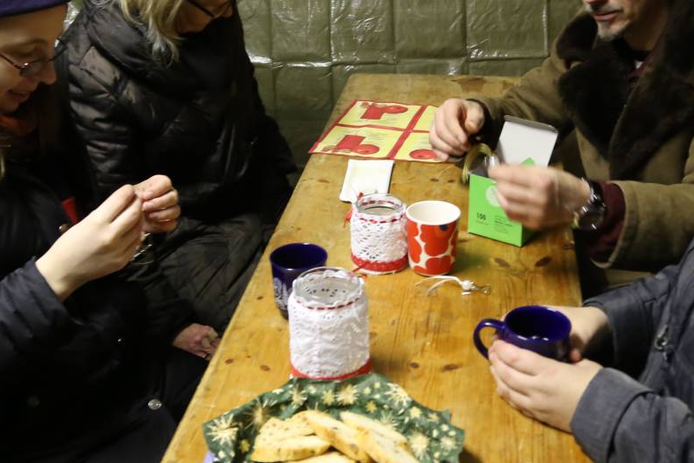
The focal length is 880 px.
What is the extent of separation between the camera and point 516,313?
1304 millimetres

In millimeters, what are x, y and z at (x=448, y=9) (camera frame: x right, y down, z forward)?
(391, -855, 3315)

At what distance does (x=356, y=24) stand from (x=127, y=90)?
140 centimetres

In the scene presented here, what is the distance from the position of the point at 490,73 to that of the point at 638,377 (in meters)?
2.02

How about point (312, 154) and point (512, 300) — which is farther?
point (312, 154)

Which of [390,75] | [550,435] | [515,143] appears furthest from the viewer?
[390,75]

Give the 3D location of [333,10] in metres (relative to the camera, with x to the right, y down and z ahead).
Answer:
(-0.05, -0.87, 3.38)

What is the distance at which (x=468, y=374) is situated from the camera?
1.32 meters

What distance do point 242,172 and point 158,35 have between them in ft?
1.63

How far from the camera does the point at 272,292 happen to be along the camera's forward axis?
156 cm

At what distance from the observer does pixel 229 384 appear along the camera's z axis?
4.28 ft

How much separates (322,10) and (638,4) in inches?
63.5

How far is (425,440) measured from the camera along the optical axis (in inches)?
44.0

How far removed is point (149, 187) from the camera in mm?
1625

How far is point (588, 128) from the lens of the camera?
6.97 feet

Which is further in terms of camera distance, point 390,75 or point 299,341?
point 390,75

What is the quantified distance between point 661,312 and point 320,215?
0.71m

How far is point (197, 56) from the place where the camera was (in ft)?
7.55

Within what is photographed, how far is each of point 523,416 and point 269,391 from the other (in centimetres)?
35

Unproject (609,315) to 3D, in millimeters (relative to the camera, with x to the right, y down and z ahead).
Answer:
(436, 138, 1476)

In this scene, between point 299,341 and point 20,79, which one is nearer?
point 299,341

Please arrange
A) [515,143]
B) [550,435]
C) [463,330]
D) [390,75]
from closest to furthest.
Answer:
[550,435]
[463,330]
[515,143]
[390,75]

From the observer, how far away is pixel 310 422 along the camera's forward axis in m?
1.13
